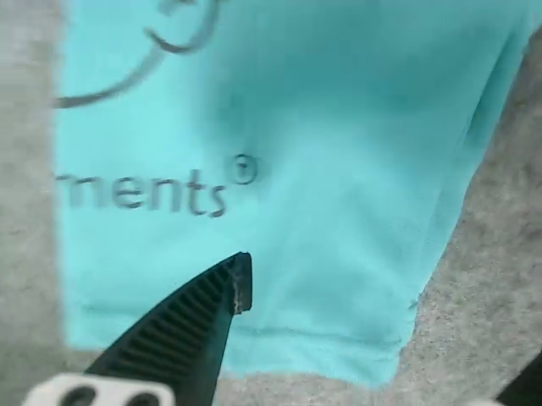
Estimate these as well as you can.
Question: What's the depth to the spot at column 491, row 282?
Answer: Somewhere near 7 in.

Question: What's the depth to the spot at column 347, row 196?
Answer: Somewhere near 6 in.

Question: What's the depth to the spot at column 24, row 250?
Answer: Somewhere near 7 in.

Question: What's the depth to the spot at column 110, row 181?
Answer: Somewhere near 6 in.

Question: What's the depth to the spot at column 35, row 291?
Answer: Somewhere near 7 in.

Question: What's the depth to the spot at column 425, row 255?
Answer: Somewhere near 6 in.

